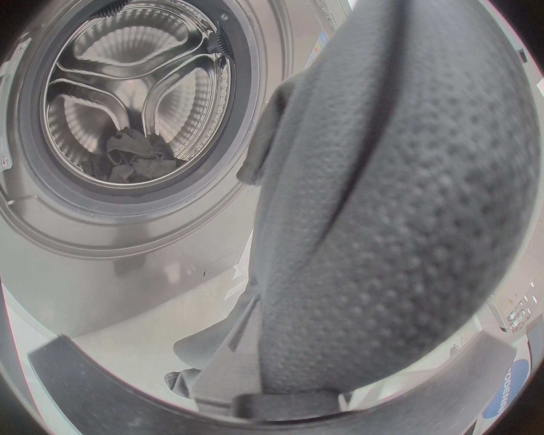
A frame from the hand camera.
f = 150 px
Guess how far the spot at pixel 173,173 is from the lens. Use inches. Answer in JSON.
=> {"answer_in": 10.0}
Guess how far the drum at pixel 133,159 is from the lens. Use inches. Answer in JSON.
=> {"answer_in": 7.8}
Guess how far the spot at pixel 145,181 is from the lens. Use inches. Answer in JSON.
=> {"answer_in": 8.5}
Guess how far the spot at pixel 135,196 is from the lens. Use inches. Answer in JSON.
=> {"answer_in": 7.5}
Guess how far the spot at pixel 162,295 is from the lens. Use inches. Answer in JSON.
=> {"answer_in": 11.9}
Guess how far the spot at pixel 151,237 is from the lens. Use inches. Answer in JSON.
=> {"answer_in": 8.3}
